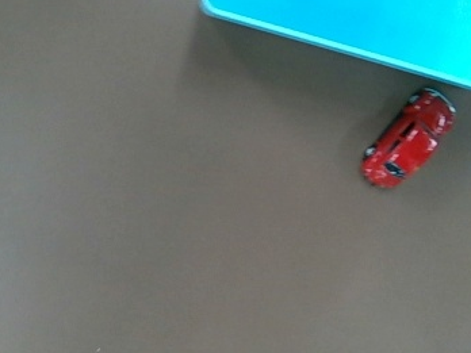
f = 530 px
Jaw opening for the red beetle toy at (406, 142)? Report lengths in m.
0.041 metres
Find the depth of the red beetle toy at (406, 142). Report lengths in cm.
45.1 centimetres
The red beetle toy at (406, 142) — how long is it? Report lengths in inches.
3.8 inches
